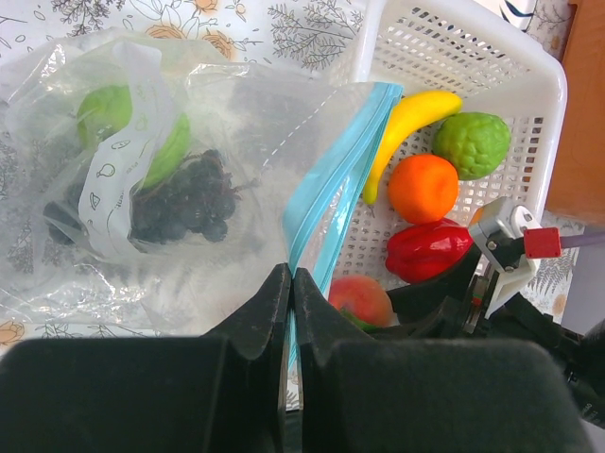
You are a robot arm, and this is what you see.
[request] I'd like to know how much farther the red pepper seen at (425, 251) is than the surface at (492, 256) from where the camera is. Use a full sentence.
[reply] The extra depth of the red pepper seen at (425, 251) over the surface at (492, 256) is 13.2 centimetres.
[request] For the log: distance between the green ball seen at (472, 143) and the red pepper seen at (425, 251)? Use a full sentence.
[reply] Going straight from the green ball seen at (472, 143) to the red pepper seen at (425, 251) covers 11.8 centimetres.
[request] Need the closer of the banana seen at (411, 119) and the surface at (354, 424) to the camera. Use a full sentence.
[reply] Between the banana seen at (411, 119) and the surface at (354, 424), the one that comes first in depth is the surface at (354, 424).
[request] depth of the green ball seen at (472, 143)
Use a full sentence.
[reply] The picture puts the green ball seen at (472, 143) at a depth of 37.3 centimetres.
[request] What is the distance between the camera and the surface at (142, 35)? Use a full sentence.
[reply] The range from the camera to the surface at (142, 35) is 28.3 centimetres.
[request] Would the surface at (241, 323) be more than 20 centimetres from the camera in this shot?
[reply] No.
[request] Taking the surface at (25, 327) as the reference, how far behind it is the surface at (232, 281) in depth? Use a full sentence.
[reply] From the camera, the surface at (232, 281) is more distant than the surface at (25, 327) by 7.3 centimetres.
